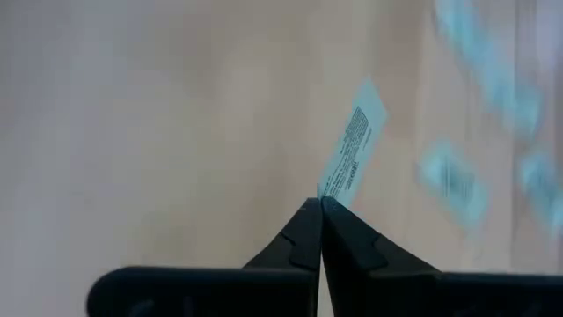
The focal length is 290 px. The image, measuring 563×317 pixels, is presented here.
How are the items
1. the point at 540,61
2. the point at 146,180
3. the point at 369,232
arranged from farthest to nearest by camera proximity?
the point at 540,61
the point at 146,180
the point at 369,232

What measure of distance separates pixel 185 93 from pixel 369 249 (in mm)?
151

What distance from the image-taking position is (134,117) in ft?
0.55

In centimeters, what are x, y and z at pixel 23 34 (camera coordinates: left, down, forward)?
(14.8, -7.2, 16.1)

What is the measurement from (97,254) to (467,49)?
30.2 centimetres

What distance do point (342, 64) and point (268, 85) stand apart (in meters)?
0.06

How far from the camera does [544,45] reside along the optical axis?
254 millimetres

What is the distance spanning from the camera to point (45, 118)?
15.7cm

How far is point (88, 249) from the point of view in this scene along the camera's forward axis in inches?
6.02

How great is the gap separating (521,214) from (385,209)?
0.12 meters

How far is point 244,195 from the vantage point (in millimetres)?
176

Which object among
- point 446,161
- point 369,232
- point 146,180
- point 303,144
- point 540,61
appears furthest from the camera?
point 540,61

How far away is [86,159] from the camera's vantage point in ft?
0.52

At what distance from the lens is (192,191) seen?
17.0 centimetres

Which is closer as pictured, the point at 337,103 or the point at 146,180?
the point at 146,180

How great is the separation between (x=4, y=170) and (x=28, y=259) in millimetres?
49

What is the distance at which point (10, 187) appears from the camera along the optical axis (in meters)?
0.15

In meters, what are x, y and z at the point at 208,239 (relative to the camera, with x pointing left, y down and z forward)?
(0.045, 0.046, 0.168)

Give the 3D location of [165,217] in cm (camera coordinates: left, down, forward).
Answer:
(6.8, 3.2, 16.4)

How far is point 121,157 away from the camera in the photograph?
0.536 feet

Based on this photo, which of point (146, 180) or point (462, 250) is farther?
point (462, 250)

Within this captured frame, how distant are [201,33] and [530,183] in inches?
10.91

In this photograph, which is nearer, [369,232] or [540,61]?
[369,232]
